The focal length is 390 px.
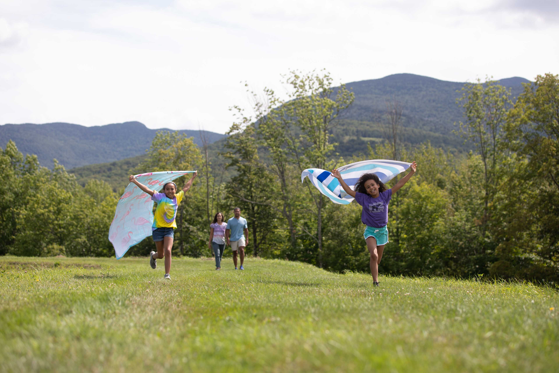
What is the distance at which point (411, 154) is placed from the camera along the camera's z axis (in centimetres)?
7862

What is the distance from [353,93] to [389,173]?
33.0m

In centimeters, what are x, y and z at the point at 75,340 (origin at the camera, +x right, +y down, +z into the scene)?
(-199, 150, 384)

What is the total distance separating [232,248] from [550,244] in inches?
861

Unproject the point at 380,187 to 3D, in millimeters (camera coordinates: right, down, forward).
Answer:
(2562, 35, 9938)

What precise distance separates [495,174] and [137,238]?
35.8 metres

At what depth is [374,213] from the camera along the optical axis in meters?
9.45

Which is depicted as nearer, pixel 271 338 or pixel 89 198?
pixel 271 338

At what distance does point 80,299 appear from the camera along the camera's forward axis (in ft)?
18.4

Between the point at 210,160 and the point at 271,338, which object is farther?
the point at 210,160

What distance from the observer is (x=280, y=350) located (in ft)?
11.3

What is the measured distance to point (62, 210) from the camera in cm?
6038

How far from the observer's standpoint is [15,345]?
11.7 feet

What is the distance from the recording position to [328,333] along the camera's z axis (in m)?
3.87

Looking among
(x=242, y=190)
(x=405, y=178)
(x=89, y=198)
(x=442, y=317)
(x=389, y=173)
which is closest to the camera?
(x=442, y=317)

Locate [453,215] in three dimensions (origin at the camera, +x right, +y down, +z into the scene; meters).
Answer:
(21.29, 3.59, 48.00)

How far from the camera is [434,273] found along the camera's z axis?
131 ft

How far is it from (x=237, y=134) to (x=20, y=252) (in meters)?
37.2

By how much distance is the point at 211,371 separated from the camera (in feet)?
10.3

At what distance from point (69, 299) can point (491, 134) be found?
142 ft

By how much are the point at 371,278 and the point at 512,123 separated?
23.7 m

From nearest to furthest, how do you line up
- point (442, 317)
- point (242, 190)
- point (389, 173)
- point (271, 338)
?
point (271, 338) < point (442, 317) < point (389, 173) < point (242, 190)

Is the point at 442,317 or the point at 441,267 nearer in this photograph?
the point at 442,317
